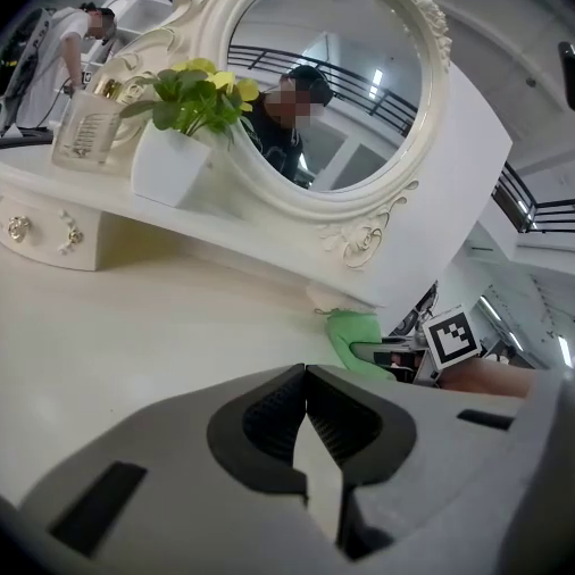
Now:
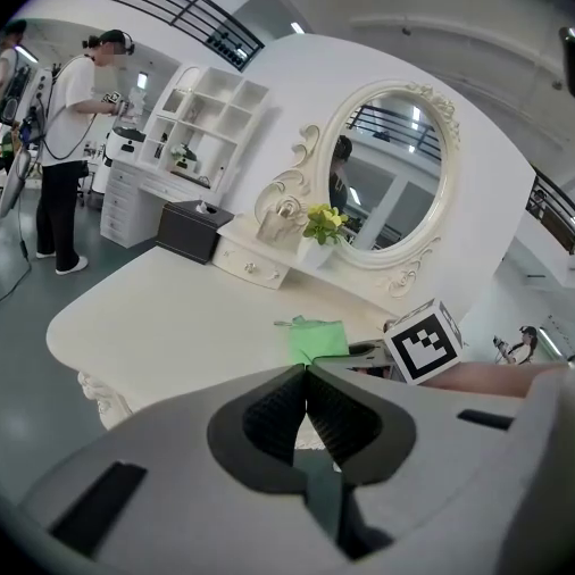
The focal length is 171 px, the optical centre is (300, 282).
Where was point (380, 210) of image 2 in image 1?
[327, 172]
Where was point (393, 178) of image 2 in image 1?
[344, 140]
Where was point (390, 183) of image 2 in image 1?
[340, 145]
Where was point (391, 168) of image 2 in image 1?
[342, 129]
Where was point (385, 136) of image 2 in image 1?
[340, 96]
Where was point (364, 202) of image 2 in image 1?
[310, 166]
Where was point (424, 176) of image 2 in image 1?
[378, 140]
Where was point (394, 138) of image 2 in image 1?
[350, 98]
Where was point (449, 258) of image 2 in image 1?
[424, 215]
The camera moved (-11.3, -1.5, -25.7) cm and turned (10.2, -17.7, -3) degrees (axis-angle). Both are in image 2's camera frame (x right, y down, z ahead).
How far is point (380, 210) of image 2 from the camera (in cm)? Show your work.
In image 1: (327, 172)
Lens distortion: too large to triangulate
Depth by eye ≈ 279.6 cm
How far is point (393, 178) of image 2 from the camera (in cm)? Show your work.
In image 1: (344, 140)
Lens distortion: too large to triangulate
Depth by eye ≈ 251.6 cm
